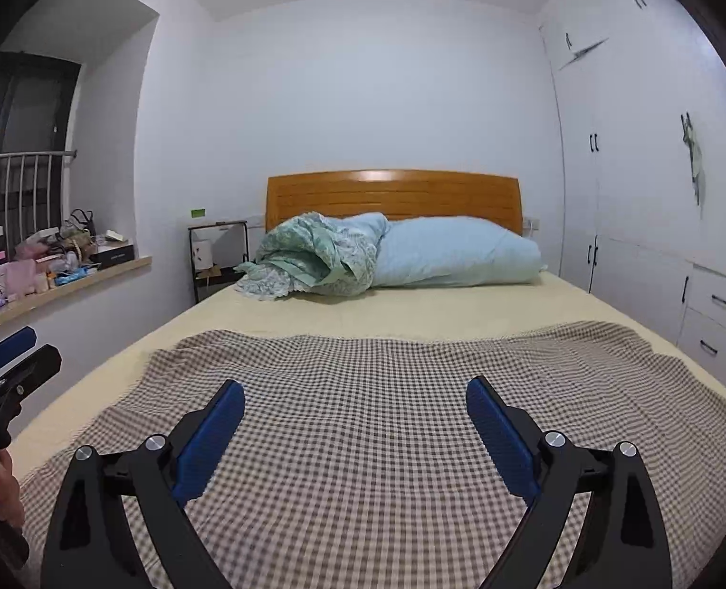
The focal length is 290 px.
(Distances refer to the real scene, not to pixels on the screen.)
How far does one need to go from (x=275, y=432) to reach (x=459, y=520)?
0.938 feet

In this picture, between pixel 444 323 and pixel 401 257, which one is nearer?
pixel 444 323

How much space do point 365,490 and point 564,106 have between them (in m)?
2.547

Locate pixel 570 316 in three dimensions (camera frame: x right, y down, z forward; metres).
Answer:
(0.714, 0.071, 0.802)

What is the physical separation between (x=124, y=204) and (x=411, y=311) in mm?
1581

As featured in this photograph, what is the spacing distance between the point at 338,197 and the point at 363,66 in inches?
40.23

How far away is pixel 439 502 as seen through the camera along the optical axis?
0.884 feet

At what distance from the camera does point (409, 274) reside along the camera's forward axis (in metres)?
1.187

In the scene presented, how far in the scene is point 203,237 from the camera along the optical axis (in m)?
1.603

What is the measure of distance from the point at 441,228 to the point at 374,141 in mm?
868

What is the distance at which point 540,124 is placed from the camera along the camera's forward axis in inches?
63.26

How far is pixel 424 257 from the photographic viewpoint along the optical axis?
119.4 centimetres

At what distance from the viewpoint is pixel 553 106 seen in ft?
5.075

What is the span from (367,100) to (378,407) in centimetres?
191.0

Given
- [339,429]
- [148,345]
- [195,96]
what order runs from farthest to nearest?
[195,96] → [148,345] → [339,429]

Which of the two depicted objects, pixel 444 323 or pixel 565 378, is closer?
pixel 565 378

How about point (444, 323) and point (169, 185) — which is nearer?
point (444, 323)

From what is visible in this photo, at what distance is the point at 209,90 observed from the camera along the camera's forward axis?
1562mm

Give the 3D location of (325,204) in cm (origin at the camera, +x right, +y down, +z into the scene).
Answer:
(-23.6, -56.7, 174.8)

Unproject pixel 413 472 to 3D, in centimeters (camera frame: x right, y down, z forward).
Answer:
(6.7, 23.2, 32.1)

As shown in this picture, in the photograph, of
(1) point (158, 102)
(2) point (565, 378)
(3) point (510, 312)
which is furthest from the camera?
(1) point (158, 102)

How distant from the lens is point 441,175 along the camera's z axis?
67.50 inches

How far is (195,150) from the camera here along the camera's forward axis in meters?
1.578
